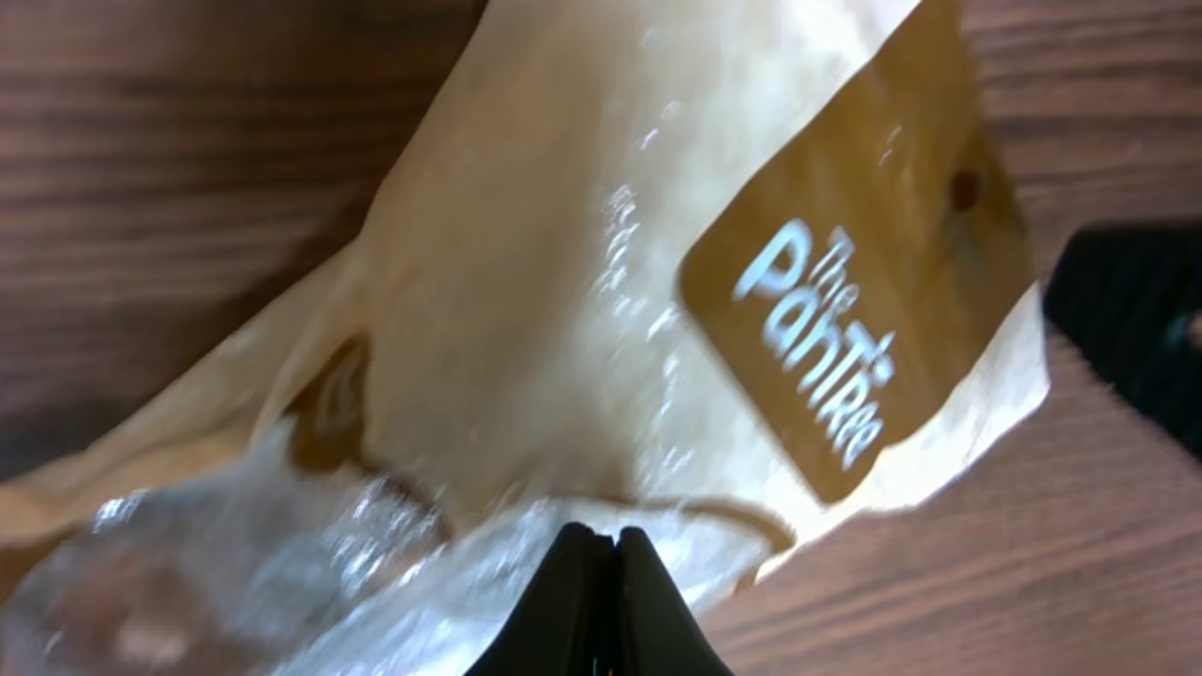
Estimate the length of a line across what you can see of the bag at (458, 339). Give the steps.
True span ≈ 17.6 cm
Opposite edges: (119, 428), (1011, 196)
Span in pixels = √((1011 − 119)² + (428 − 196)²) = 922 px
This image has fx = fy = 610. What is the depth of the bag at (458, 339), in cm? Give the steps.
Distance from the camera = focal length × true span / span in pixels = 610 × 17.6 / 922 = 11.6 cm
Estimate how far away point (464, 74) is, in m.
0.095
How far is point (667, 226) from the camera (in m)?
0.110
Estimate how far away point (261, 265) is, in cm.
10.4
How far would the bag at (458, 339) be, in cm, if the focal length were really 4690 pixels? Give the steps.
Distance from the camera = focal length × true span / span in pixels = 4690 × 17.6 / 922 = 89.5 cm
